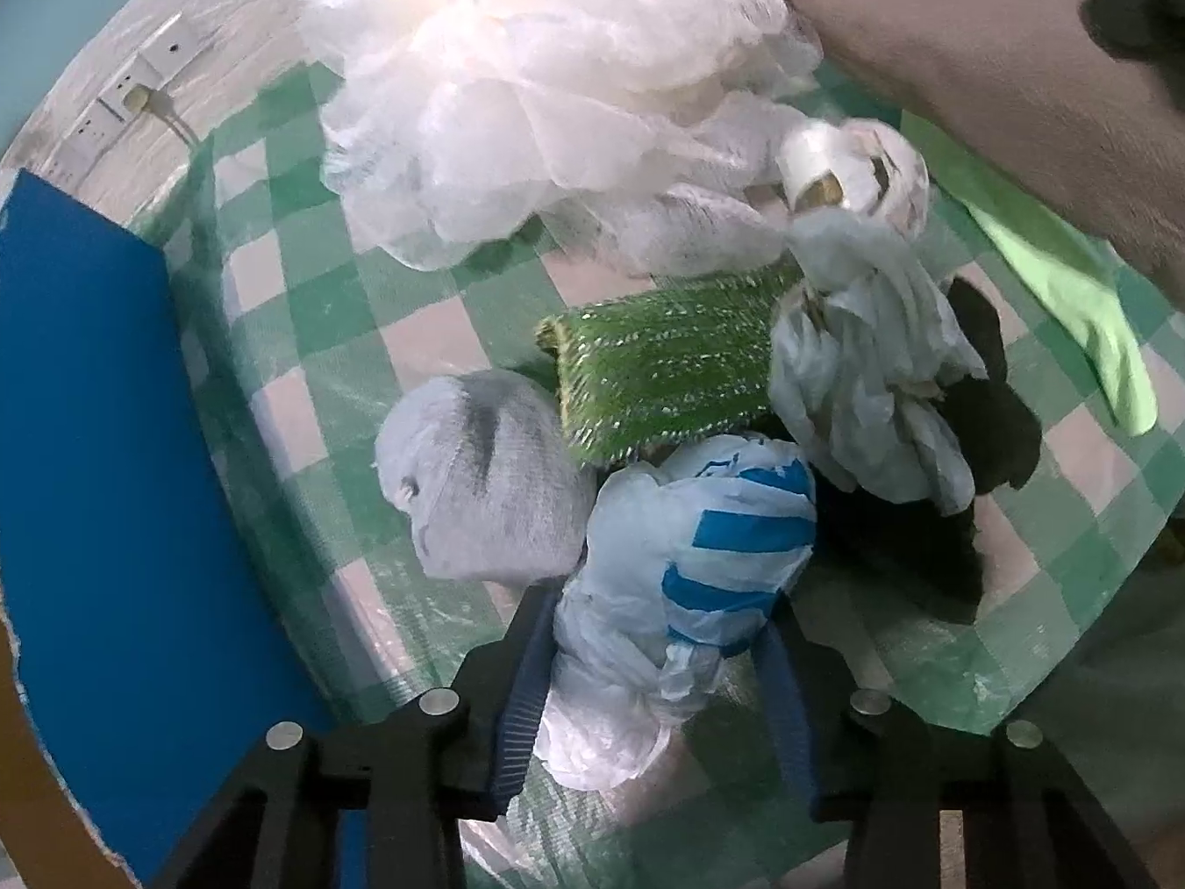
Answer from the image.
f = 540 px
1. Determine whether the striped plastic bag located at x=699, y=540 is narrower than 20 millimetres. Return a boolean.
False
